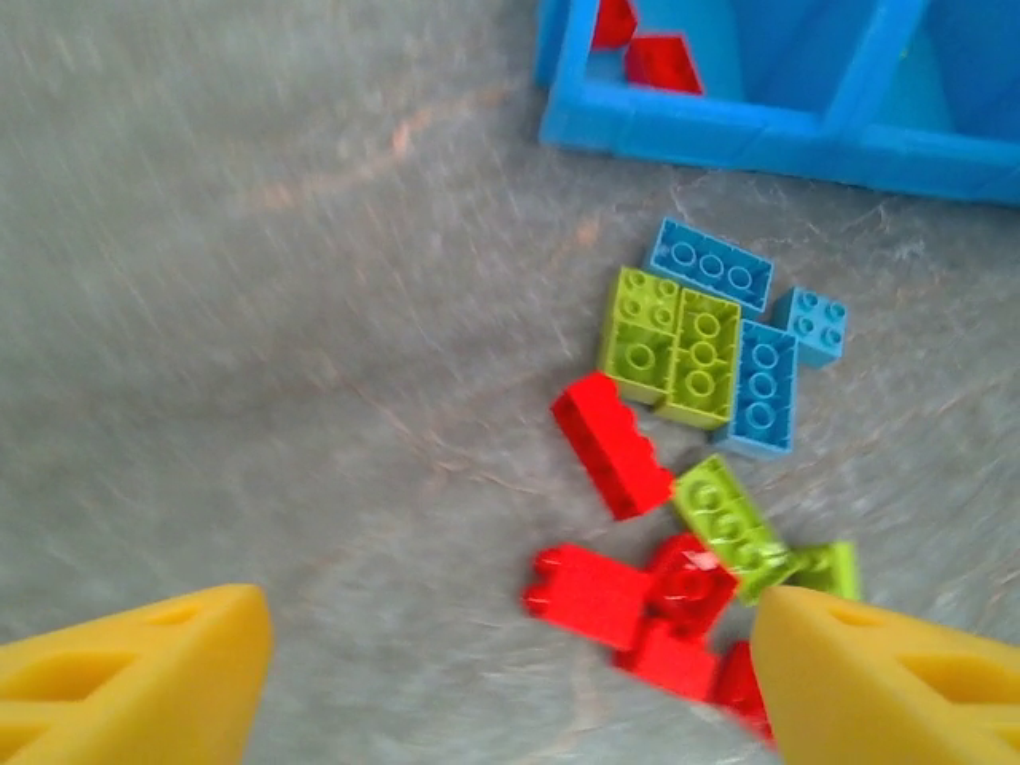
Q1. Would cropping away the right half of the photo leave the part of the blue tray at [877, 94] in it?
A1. No

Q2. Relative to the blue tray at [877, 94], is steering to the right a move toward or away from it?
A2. Toward

